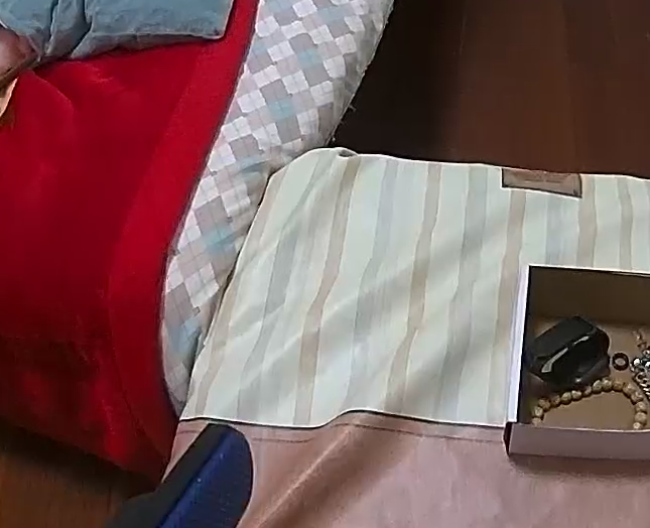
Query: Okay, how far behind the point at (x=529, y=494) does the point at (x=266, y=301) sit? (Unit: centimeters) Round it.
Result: 13
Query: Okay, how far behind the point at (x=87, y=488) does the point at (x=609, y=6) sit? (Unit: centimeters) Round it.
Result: 46
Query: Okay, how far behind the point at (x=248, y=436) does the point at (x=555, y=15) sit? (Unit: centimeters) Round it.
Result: 95
